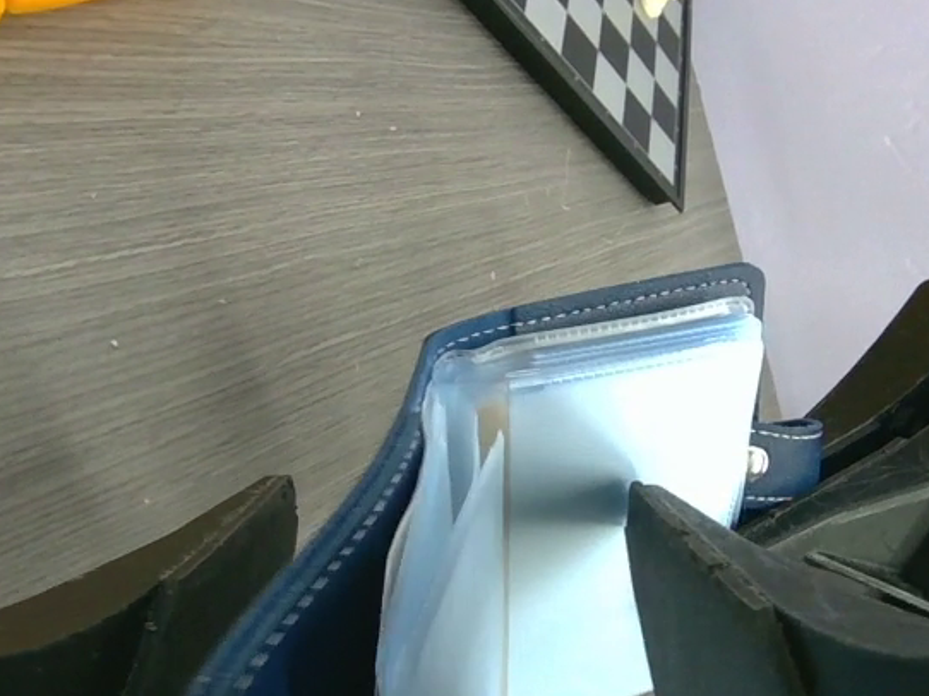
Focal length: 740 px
how far is the checkerboard at x=605, y=57 away from the gripper tips
Measure in inches.
16.8 inches away.
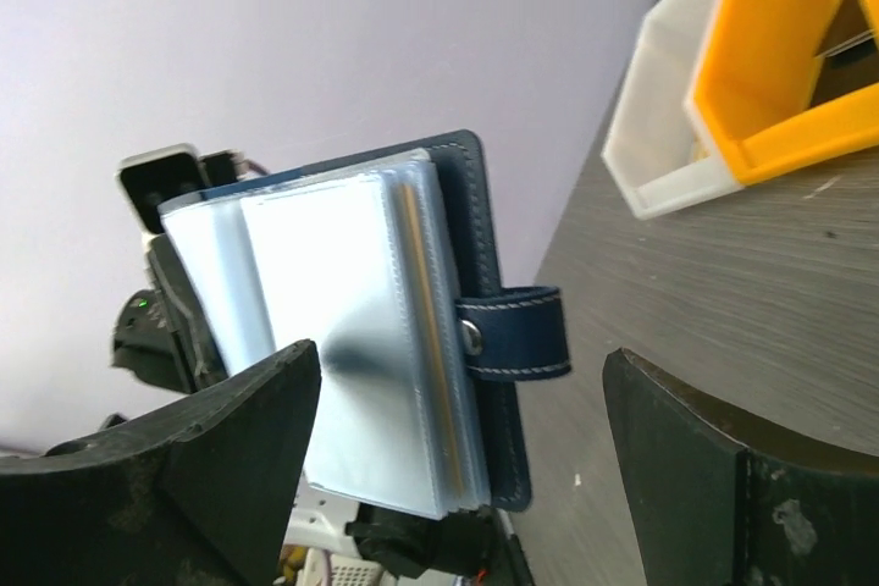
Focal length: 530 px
how far is the white bin at x=668, y=177 away from the gripper tips
Measure in inches.
12.5 inches away.
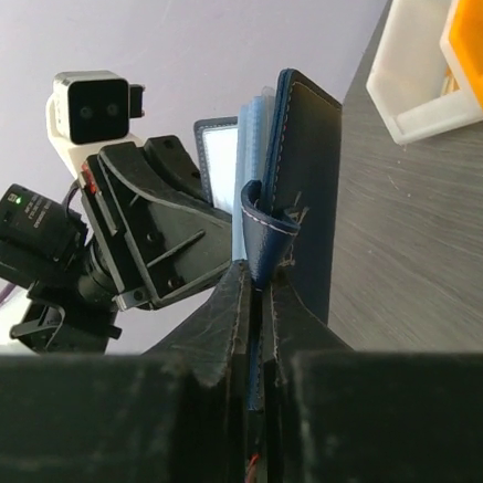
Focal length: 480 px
how far is the white bin at x=422, y=109 away from the gripper tips
Measure in inches.
12.8 inches away.
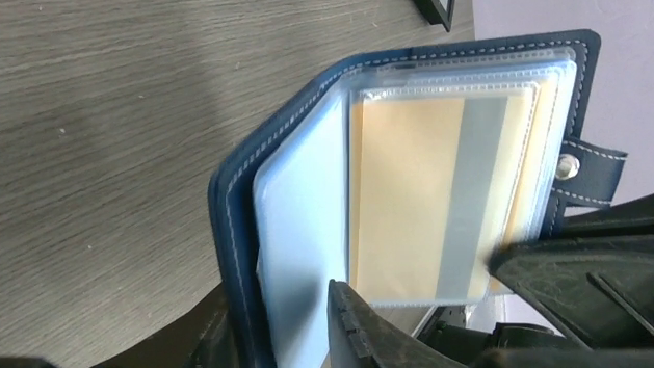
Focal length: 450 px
how far is the card holder at x=265, y=330 away from the gripper tips
Measure in inches.
1.2 inches away.
